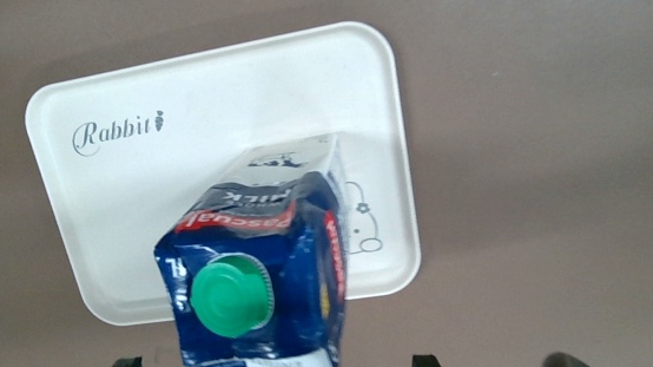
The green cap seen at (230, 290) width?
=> It's about 3.0 centimeters across.
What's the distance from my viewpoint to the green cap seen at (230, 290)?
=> I'd say 16.5 centimeters.
